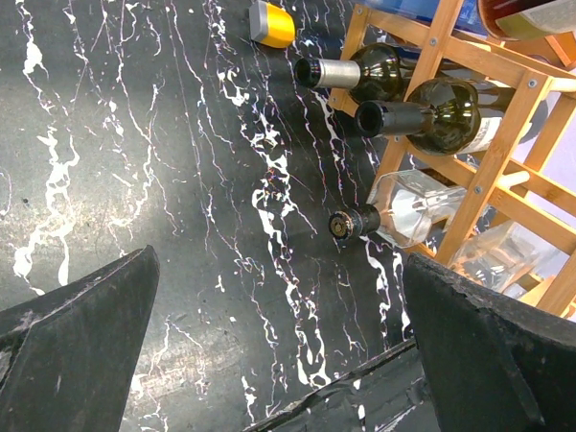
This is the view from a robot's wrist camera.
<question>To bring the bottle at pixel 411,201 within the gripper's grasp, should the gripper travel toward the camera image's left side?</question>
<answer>No</answer>
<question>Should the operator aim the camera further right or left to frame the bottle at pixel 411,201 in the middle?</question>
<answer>Right</answer>
